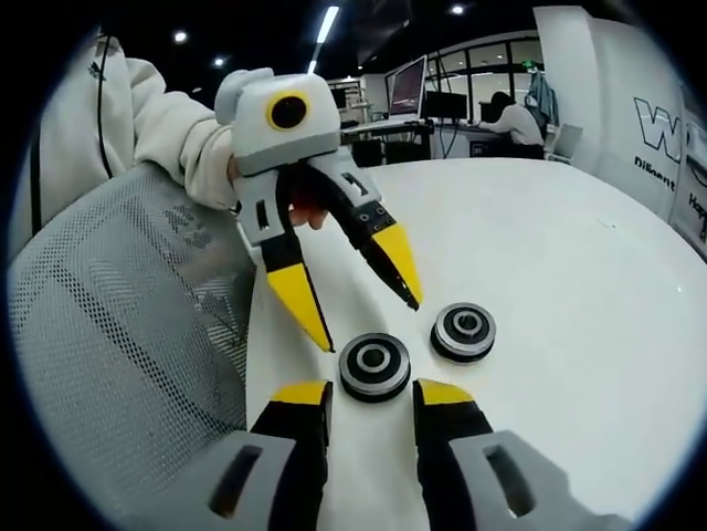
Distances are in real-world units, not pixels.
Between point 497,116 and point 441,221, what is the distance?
7.337 feet

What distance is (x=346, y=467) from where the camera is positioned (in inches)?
3.64

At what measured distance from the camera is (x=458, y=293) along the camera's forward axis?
186 mm

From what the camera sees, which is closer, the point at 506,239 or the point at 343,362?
the point at 343,362

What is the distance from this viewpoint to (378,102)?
3.91m

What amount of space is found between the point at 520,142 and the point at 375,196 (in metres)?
2.16

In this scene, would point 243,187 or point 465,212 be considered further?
point 465,212

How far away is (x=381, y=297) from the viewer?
0.20 metres

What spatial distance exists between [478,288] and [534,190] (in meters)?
0.37

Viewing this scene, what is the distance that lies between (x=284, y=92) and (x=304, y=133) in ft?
0.11

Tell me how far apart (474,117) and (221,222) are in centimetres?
435.2

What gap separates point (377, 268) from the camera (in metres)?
0.14

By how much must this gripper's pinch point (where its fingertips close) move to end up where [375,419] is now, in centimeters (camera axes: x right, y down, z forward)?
(0.2, 2.3, -1.0)

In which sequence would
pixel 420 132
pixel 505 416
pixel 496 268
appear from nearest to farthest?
1. pixel 505 416
2. pixel 496 268
3. pixel 420 132

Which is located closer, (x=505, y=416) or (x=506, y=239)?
(x=505, y=416)

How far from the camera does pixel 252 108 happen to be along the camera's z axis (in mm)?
101

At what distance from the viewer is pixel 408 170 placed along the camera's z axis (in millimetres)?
515

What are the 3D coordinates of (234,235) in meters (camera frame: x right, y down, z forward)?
(-0.169, -0.048, 0.271)

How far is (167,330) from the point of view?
0.426 ft

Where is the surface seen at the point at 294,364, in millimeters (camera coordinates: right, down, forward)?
(-49, 65, 151)

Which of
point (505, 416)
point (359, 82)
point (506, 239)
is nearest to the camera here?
point (505, 416)

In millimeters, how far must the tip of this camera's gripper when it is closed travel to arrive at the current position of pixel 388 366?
13

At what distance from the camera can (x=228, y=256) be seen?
0.24 metres

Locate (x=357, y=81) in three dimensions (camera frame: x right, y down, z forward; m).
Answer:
(-0.141, -4.063, 3.775)

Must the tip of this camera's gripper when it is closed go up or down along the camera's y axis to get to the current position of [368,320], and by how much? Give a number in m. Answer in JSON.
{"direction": "up", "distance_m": 0.025}

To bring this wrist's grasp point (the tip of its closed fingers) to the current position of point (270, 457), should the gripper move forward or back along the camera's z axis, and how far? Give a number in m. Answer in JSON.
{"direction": "back", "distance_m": 0.078}

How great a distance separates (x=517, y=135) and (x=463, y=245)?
2044 mm
